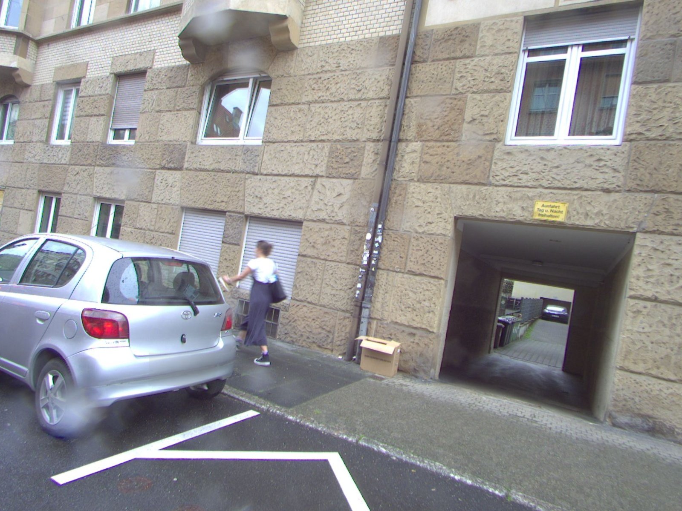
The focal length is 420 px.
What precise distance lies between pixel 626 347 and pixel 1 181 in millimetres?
17111

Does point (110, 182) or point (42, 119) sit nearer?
point (110, 182)

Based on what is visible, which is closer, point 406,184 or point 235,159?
point 406,184

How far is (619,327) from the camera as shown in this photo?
5.73 meters

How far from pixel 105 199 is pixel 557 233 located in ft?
33.9

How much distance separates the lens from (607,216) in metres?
5.38

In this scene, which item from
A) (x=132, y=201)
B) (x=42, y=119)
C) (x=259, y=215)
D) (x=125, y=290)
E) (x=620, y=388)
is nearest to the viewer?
(x=125, y=290)

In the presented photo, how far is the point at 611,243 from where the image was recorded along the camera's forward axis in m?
6.38

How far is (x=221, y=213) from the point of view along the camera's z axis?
8.72 meters

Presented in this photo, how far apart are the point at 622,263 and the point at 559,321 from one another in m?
29.8

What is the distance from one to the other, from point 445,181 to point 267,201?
333 cm

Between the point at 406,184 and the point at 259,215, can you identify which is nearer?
the point at 406,184

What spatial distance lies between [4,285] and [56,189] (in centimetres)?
909

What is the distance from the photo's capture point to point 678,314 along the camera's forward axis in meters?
4.96

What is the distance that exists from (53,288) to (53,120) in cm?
1128

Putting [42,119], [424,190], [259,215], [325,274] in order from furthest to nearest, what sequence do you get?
[42,119] → [259,215] → [325,274] → [424,190]

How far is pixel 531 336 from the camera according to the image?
73.5 feet

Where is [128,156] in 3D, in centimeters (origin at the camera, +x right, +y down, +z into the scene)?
(-519, -232, 1018)

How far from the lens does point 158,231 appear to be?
9.40 metres

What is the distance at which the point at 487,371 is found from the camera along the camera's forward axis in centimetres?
1033

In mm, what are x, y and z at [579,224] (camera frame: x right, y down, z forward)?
(3041, -375, 5503)

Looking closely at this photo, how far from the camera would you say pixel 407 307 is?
21.2 feet

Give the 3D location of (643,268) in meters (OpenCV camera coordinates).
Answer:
(3.61, 0.16, 5.15)
